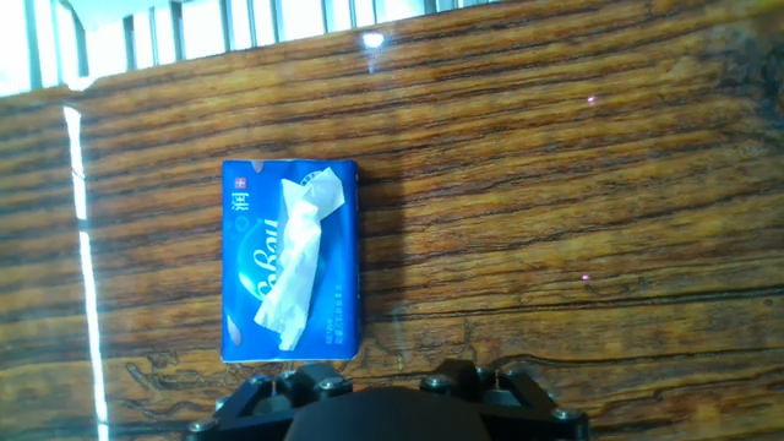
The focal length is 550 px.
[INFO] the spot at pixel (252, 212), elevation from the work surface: 0.050 m
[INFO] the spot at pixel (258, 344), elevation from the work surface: 0.045 m
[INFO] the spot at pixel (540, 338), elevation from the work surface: 0.000 m
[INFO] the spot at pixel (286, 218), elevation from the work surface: 0.052 m
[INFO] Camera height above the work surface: 0.425 m
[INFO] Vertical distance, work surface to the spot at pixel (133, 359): 0.000 m
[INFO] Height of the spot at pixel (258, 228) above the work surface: 0.050 m
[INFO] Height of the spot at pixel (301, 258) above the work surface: 0.057 m
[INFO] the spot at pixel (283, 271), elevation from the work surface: 0.055 m
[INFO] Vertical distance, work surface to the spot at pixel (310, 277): 0.051 m
